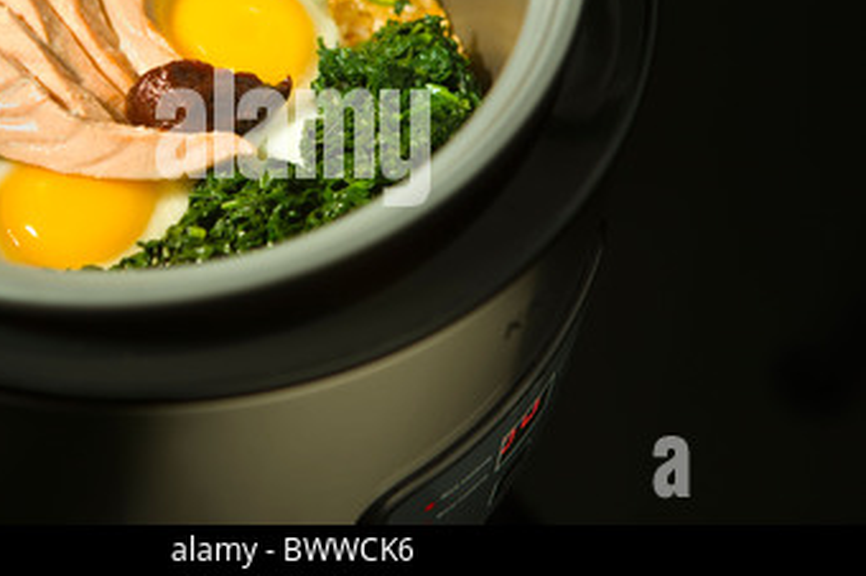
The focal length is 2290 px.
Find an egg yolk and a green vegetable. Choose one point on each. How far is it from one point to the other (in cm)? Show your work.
Egg yolk: pixel (70, 217), depth ≈ 57.0 cm
Green vegetable: pixel (332, 141), depth ≈ 56.8 cm
Gap across the image ≈ 6.8 cm
Depth gap = 57.0 - 56.8 = 0.2 cm
Straight-line distance = sqrt(gap across the image^2 + depth gap^2) = sqrt(6.8^2 + 0.2^2) = 6.8 cm
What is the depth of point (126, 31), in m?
0.60
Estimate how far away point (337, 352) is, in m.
0.48
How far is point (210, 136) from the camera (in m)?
0.57
